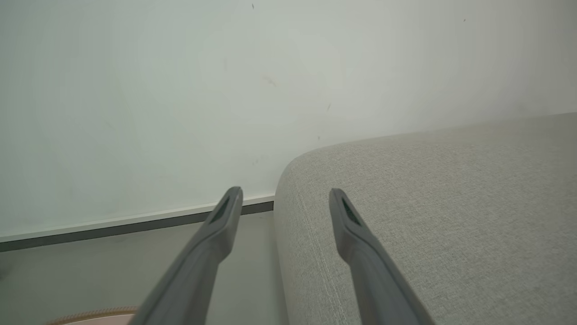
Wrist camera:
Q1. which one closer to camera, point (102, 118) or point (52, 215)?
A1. point (102, 118)

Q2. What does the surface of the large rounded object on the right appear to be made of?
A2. Woven fabric

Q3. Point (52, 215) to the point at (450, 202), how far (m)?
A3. 1.015 m

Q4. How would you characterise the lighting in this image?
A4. Soft and rather dim

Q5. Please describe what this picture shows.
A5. Two grey gripper fingers extend into view before a large, rounded, light grey fabric-covered object, with a plain pale wall behind it and part of a rounded pinkish object at the lower left edge.

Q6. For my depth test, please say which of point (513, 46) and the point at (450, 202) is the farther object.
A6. point (513, 46)

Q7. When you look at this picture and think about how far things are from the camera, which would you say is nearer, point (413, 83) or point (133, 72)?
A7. point (133, 72)

